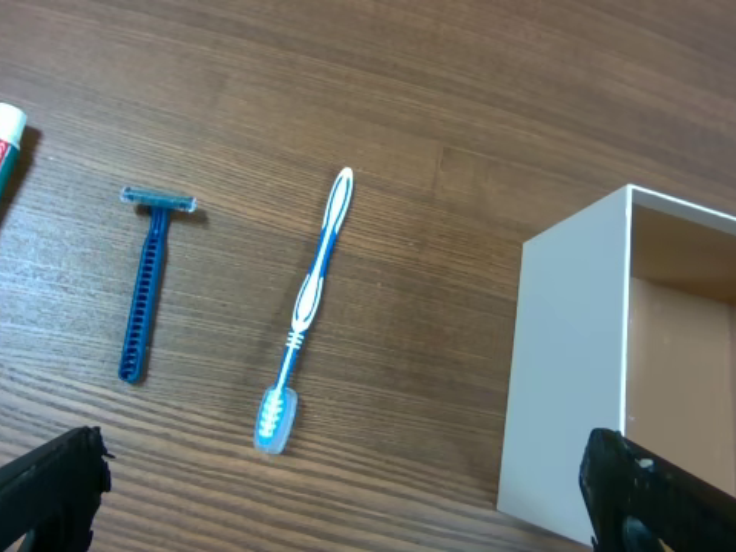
Q: how far from the white cap are the gripper tips right now
A: 298 mm
Q: side-to-side offset of the blue-and-white toothbrush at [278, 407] from fingertips
A: Left 37 mm
Q: How far are the tips of the gripper jaws from the blue plastic razor at [163, 201]?
A: 241 mm
Q: How far ahead of the fingertips is the blue-and-white toothbrush, measured along the gripper's pointing direction?
A: 145 mm
